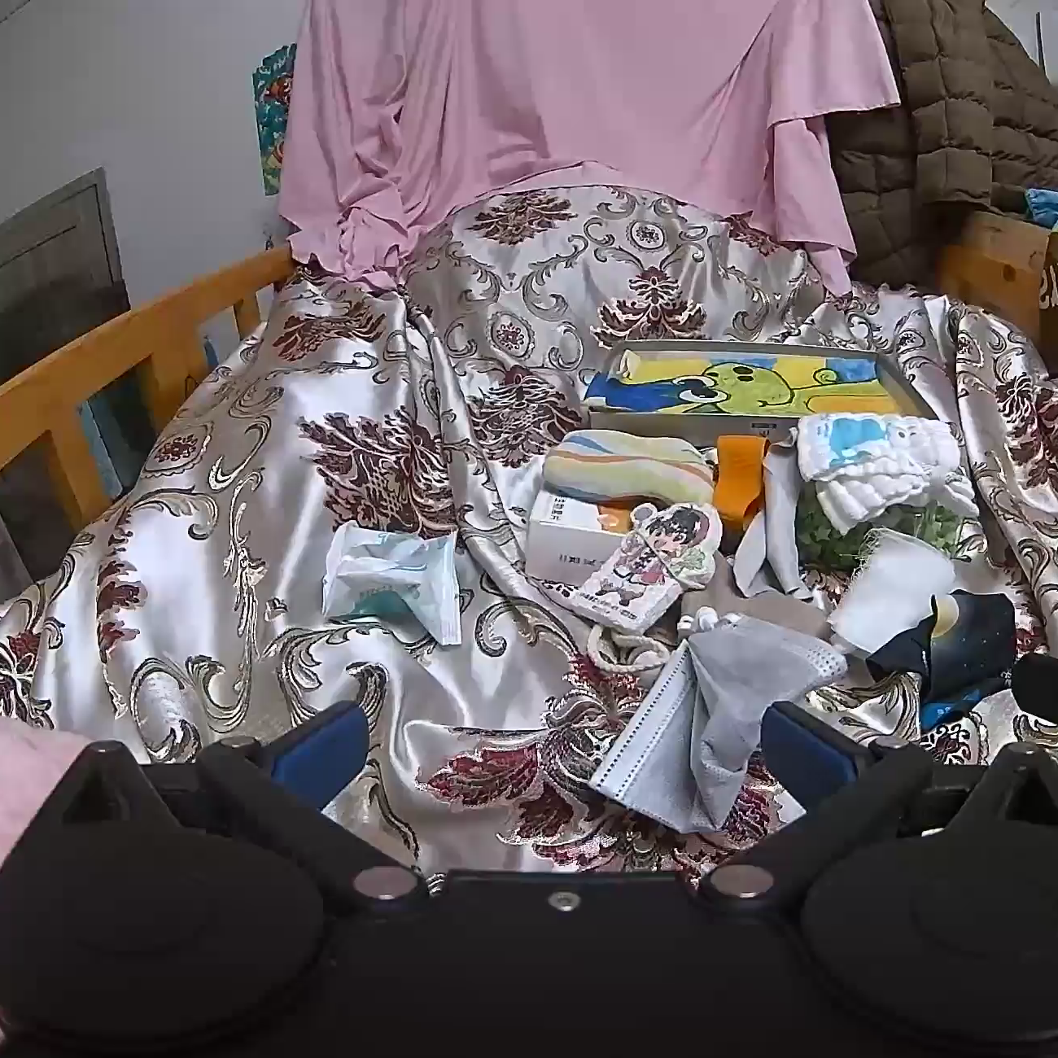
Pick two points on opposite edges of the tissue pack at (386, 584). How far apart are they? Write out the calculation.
Physical size ≈ 7.9 cm
Edges: (322, 579), (460, 590)
Size in pixels = √((460 - 322)² + (590 - 579)²) = 138 px
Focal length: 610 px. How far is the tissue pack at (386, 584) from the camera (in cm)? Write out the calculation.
Distance = focal length · physical size / size in pixels = 610 · 7.9 / 138 = 34.9 cm
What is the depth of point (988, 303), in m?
0.700
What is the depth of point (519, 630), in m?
0.341
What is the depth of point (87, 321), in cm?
120.9
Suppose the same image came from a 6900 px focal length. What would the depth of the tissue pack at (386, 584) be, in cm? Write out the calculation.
Distance = focal length · physical size / size in pixels = 6900 · 7.9 / 138 = 395.0 cm
